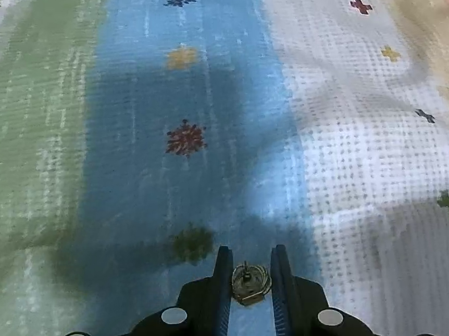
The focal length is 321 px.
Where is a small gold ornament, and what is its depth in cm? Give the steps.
Location: (250, 285)
Edges: (248, 305), (254, 264)
Size in pixels = sqrt((254 - 248)^2 + (305 - 264)^2) = 41 px
Actual size: about 1.6 cm
Depth = focal length * actual size / size in pixels = 321 * 1.6 / 41 = 12.5 cm
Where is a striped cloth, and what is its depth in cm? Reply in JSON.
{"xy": [37, 127], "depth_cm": 16.1}
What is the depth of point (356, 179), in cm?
16.0
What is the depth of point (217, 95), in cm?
17.6
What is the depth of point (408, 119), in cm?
17.4
